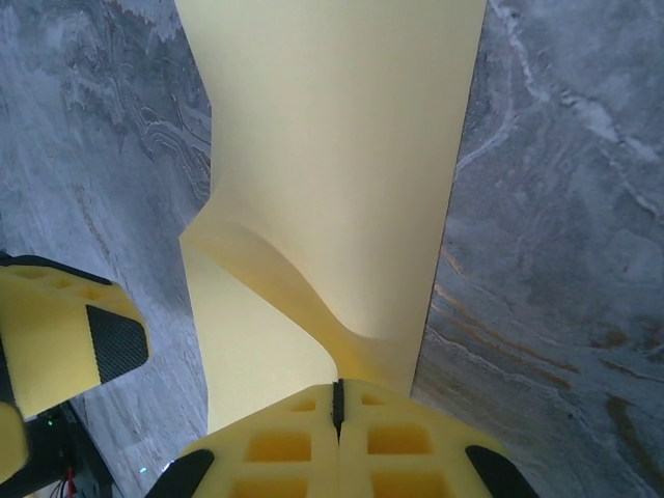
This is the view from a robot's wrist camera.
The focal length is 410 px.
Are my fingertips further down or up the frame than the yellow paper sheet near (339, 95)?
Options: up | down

down

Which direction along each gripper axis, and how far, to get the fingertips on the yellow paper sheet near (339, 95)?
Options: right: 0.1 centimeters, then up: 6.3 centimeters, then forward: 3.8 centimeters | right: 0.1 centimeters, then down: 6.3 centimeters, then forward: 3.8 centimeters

right: 0.1 centimeters, then up: 6.3 centimeters, then forward: 3.8 centimeters

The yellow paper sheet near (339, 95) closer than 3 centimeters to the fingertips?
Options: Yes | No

No

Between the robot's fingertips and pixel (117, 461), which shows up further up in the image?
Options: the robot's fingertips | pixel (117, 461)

the robot's fingertips

